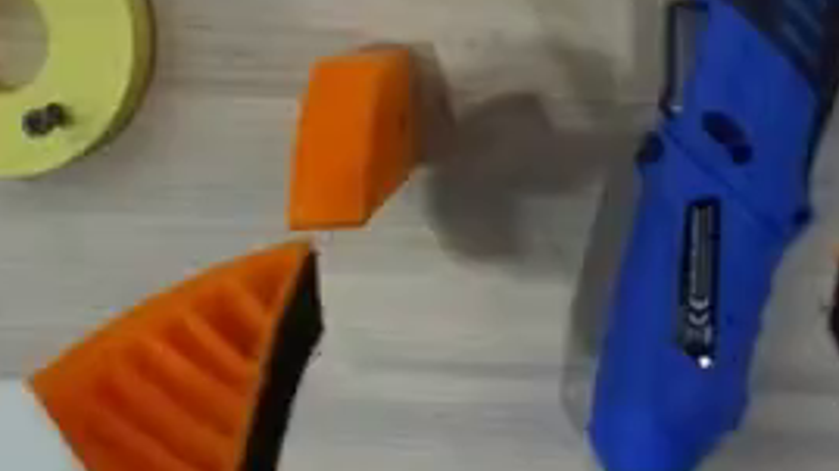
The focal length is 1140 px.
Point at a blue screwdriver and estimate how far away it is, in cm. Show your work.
Location: (737, 266)
Opposite edges: (637, 161), (809, 204)
Apparent size = √((809 - 637)² + (204 - 161)²) = 177 px
True size ≈ 5.2 cm
Distance = focal length · true size / apparent size = 1140 · 5.2 / 177 = 33.5 cm
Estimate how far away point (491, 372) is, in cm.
38.7
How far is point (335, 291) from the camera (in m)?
0.38
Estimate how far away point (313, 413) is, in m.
0.39
